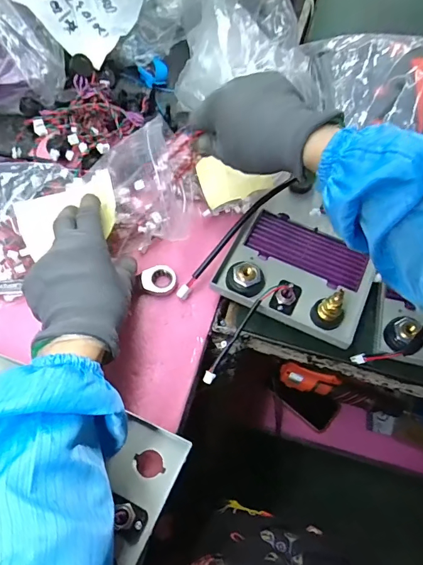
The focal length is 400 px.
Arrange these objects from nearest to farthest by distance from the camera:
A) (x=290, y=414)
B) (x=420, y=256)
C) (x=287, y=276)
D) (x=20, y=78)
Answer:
(x=420, y=256)
(x=287, y=276)
(x=20, y=78)
(x=290, y=414)

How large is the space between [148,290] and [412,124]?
1.258 ft

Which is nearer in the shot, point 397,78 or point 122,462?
point 122,462

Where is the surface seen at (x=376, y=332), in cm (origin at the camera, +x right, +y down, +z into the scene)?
(17.1, 5.2, 41.3)

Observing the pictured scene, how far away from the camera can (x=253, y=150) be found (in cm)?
34.4

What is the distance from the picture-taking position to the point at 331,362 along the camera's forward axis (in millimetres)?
414

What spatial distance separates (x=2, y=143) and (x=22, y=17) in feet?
0.48

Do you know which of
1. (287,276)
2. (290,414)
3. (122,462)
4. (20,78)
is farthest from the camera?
(290,414)

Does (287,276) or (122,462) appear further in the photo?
(287,276)

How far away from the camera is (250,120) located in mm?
341

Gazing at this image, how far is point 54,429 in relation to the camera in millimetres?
244

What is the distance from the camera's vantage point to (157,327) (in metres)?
0.42

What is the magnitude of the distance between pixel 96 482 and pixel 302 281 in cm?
27.8

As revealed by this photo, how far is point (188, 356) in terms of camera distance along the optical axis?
0.41 meters

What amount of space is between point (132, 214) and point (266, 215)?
0.15 meters

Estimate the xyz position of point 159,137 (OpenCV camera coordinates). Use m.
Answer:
(-0.055, -0.152, 0.447)

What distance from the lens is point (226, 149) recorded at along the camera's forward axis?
1.180 feet

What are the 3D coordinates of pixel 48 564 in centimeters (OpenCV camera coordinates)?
(-8.2, 14.0, 18.9)

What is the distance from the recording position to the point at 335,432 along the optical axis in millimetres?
767

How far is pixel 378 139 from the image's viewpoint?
0.29 meters

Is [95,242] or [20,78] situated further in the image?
[20,78]

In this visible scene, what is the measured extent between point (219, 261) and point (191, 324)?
7.3 centimetres

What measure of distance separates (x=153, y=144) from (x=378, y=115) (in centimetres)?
28.2
